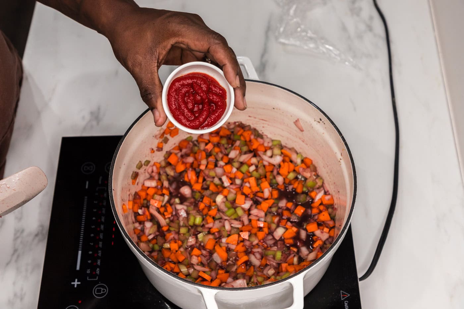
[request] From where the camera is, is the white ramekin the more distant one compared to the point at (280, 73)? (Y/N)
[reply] N.
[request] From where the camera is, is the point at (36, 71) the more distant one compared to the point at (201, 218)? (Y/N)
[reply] Y.
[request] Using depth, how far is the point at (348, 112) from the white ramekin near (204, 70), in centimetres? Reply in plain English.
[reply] Just about 19.9 cm.
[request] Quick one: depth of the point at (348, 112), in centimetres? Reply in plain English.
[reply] 72.6 cm or so.
